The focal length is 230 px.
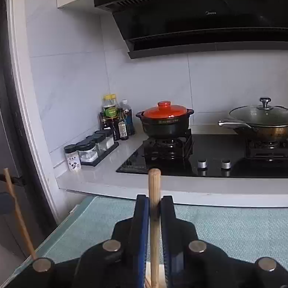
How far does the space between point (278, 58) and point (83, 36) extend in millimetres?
1008

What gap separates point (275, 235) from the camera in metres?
0.514

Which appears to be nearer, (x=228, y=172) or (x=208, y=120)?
(x=228, y=172)

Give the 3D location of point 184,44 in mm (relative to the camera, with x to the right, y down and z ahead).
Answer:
(189, -478, 1001)

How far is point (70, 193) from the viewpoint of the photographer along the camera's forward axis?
945 millimetres

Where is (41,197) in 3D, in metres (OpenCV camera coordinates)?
(-0.454, 0.237, 0.912)

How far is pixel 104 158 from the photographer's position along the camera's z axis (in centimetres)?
105.2

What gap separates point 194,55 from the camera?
1095mm

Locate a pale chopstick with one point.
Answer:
(154,188)

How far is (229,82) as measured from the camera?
108.3 cm

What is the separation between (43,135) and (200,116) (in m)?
0.806

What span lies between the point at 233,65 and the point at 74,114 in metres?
0.830

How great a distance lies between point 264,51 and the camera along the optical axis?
95.1 centimetres

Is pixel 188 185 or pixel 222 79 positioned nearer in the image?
pixel 188 185

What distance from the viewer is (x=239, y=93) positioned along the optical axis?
3.550ft

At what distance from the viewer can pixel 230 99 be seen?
1.109 m

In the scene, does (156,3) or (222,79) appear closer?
(156,3)

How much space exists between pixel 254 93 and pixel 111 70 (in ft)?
2.677
